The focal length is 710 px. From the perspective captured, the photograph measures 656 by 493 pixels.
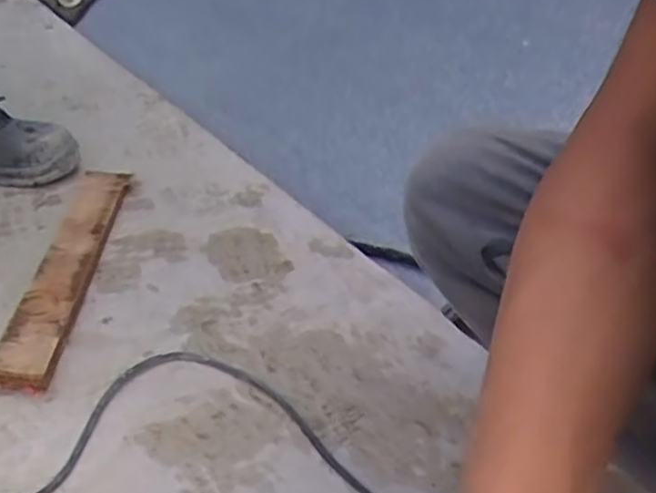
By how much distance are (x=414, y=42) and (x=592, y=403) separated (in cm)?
99.9

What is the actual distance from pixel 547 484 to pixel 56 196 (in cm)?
78.7

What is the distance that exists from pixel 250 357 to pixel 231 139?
22.84 inches

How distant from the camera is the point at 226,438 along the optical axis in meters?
0.605

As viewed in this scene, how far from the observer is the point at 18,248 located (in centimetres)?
80.2

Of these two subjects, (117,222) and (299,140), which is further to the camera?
(299,140)

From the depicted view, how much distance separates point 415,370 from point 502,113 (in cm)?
47.2

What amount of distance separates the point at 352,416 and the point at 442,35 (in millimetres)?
747

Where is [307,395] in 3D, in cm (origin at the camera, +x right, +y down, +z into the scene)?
(-1.9, 13.6, 65.9)

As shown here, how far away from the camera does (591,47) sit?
1.003m

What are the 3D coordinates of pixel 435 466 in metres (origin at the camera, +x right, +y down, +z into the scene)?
(0.089, 0.184, 0.609)

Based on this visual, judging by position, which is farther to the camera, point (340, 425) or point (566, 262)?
point (340, 425)

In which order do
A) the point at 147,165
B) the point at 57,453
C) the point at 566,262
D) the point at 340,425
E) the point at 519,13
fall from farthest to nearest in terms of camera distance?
the point at 519,13 > the point at 147,165 > the point at 340,425 > the point at 57,453 > the point at 566,262

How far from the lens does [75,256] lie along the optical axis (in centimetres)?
76.1

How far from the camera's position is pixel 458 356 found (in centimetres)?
72.5

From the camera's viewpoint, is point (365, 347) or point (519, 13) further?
point (519, 13)

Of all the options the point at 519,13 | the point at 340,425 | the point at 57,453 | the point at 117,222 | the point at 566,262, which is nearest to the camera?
the point at 566,262

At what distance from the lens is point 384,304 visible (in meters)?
0.777

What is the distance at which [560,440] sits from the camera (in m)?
0.268

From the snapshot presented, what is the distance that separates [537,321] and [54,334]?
0.500 m

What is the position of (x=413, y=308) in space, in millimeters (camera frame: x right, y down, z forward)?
(91, 66, 775)

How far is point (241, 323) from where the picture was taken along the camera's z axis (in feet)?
2.406

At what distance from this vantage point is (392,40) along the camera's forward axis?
1214 mm
